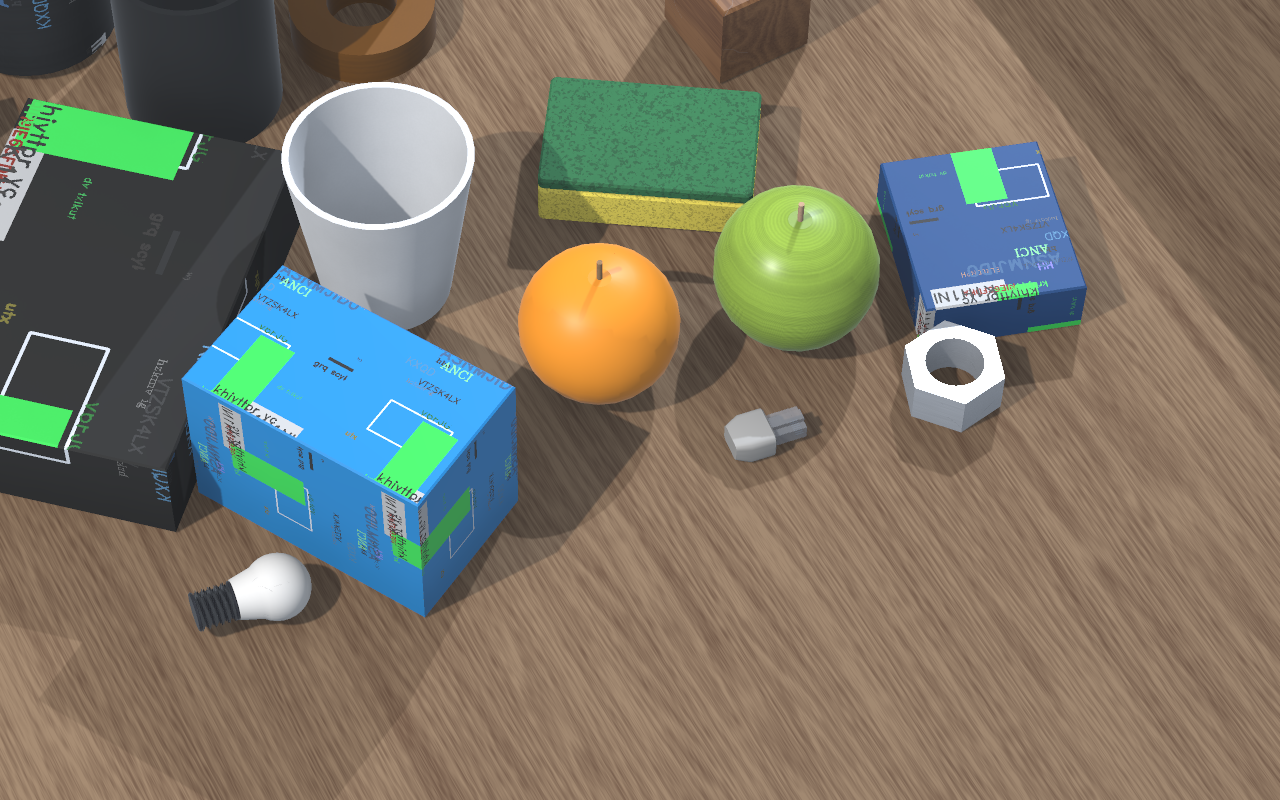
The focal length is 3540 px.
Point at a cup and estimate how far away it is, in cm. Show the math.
Pixel: (382, 180)
Edge pixels: (351, 300), (391, 82)
Size in the image = sqrt((391 - 351)**2 + (300 - 82)**2) = 222 px
Physical size ~ 9.3 cm
Distance from the camera = focal length * physical size / size in the image = 3540 * 9.3 / 222 = 148.3 cm
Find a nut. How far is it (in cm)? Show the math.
Pixel: (955, 354)
Edge pixels: (903, 360), (1002, 392)
Size in the image = sqrt((1002 - 903)**2 + (392 - 360)**2) = 104 px
Physical size ~ 4.3 cm
Distance from the camera = focal length * physical size / size in the image = 3540 * 4.3 / 104 = 146.4 cm
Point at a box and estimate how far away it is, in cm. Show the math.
Pixel: (981, 241)
Edge pixels: (894, 256), (1067, 231)
Size in the image = sqrt((1067 - 894)**2 + (256 - 231)**2) = 175 px
Physical size ~ 7.5 cm
Distance from the camera = focal length * physical size / size in the image = 3540 * 7.5 / 175 = 151.7 cm
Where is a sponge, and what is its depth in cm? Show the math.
Pixel: (647, 154)
Edge pixels: (542, 147), (756, 163)
Size in the image = sqrt((756 - 542)**2 + (163 - 147)**2) = 215 px
Physical size ~ 9.4 cm
Distance from the camera = focal length * physical size / size in the image = 3540 * 9.4 / 215 = 154.8 cm
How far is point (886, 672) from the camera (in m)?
1.42
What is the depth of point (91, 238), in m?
1.49
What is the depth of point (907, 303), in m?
1.53
